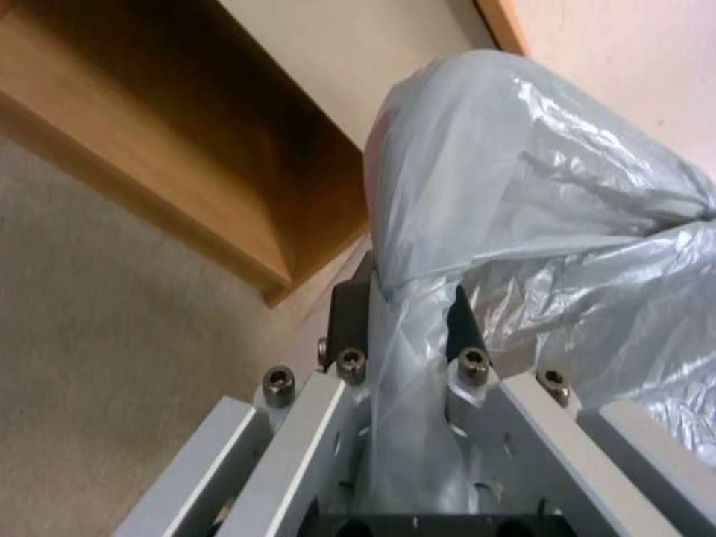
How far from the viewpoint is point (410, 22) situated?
11.34 inches

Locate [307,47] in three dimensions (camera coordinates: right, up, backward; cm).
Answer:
(-4.2, 13.9, -30.4)

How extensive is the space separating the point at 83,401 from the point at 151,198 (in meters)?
0.18

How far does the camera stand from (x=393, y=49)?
0.30 meters

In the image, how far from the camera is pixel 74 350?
1.227ft

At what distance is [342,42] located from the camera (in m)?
0.30

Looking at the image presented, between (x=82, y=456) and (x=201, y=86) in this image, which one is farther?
(x=201, y=86)

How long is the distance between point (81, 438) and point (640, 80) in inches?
38.28

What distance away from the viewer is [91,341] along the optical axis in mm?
388

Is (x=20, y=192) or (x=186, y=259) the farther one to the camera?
(x=186, y=259)

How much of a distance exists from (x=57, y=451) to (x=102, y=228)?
189 mm

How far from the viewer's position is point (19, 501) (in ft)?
1.00

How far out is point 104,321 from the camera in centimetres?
40.3

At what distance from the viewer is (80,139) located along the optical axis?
0.38 meters

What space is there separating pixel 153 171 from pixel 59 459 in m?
0.24

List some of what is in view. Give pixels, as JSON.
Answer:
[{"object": "garbage bag", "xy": [559, 224]}]

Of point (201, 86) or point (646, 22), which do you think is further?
point (646, 22)

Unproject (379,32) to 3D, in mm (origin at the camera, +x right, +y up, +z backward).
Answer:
(17, 143, -294)
